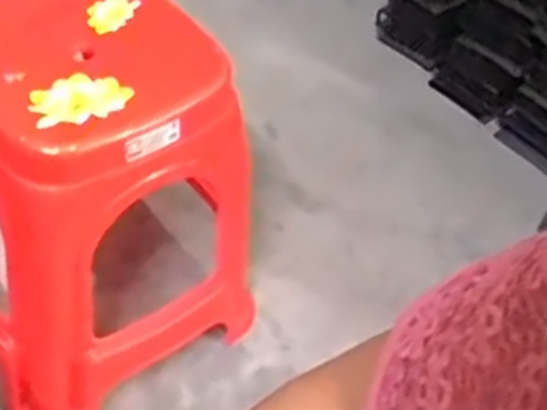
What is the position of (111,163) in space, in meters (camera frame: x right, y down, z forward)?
(-0.176, -0.045, 0.943)

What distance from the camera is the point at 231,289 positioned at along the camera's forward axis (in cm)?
123.6

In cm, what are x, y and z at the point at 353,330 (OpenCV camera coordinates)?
(12.2, 19.2, 138.5)

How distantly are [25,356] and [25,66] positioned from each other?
1.213 ft

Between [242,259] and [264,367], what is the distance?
0.197m

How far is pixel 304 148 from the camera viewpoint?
5.430 feet

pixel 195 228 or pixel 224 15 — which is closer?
pixel 195 228

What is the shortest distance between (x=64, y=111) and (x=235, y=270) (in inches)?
15.06

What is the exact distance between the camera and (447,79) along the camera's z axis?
1.773 m

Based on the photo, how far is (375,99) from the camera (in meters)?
1.831

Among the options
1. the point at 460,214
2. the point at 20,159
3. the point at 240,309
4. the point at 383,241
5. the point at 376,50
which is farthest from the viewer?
the point at 376,50

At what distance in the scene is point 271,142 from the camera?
1.630 m

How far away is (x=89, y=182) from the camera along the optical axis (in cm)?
94.4

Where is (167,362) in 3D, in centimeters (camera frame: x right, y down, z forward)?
(-15.2, 22.3, 126.5)

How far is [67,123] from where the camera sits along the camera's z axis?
92.5cm

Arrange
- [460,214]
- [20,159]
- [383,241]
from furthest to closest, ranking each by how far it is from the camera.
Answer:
[460,214]
[383,241]
[20,159]

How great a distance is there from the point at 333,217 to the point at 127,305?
37.8 cm

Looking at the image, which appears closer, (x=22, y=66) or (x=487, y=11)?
(x=22, y=66)

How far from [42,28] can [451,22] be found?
925 mm

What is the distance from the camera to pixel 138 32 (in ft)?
3.409

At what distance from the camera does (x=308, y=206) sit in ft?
5.068

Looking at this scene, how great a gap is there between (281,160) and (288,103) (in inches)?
5.19

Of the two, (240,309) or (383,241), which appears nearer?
(240,309)
